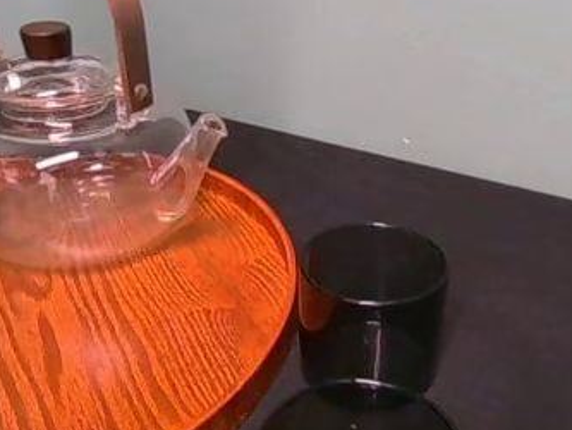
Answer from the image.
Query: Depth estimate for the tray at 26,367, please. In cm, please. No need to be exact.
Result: It's 32 cm away.
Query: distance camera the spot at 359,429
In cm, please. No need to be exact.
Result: Looks like 24 cm.
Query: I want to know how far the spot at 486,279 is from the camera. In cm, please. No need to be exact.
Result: Maybe 38 cm.
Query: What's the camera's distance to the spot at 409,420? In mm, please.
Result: 231 mm or so.
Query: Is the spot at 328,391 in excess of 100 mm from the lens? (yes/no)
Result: yes
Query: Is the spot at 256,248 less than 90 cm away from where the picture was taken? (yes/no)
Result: yes
